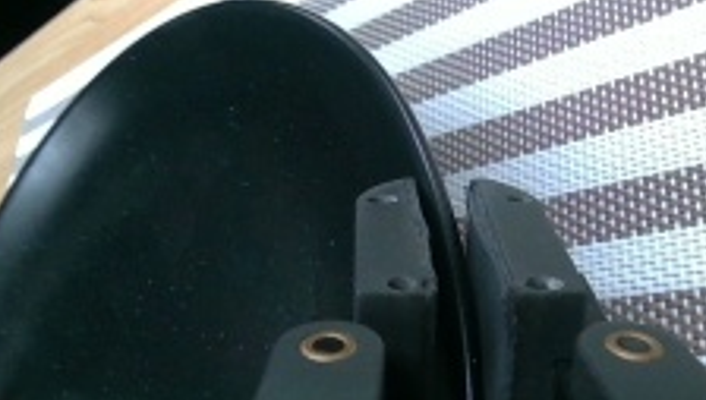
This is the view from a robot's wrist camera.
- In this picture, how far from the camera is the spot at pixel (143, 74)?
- Around 21.4 cm.
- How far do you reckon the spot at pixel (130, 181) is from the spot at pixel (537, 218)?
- Around 16.0 cm.
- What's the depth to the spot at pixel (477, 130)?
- Around 16.1 cm.
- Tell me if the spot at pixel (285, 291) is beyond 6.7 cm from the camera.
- Yes.
